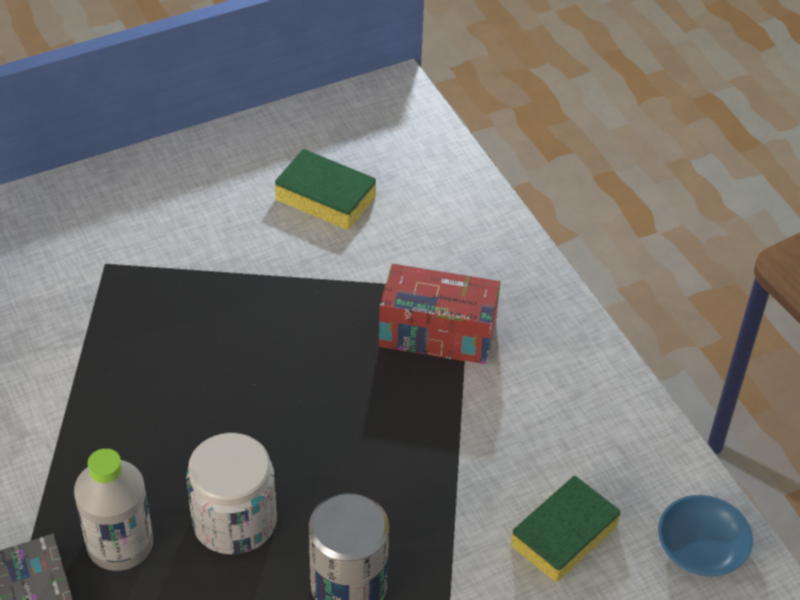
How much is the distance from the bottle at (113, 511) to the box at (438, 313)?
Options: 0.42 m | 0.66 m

0.42 m

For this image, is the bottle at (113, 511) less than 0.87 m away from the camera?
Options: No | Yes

No

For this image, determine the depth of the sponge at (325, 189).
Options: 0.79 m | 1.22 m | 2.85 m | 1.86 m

1.86 m

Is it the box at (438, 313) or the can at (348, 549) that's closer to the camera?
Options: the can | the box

the can

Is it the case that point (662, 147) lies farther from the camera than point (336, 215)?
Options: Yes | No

Yes

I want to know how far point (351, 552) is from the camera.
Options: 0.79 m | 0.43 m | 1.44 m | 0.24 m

1.44 m

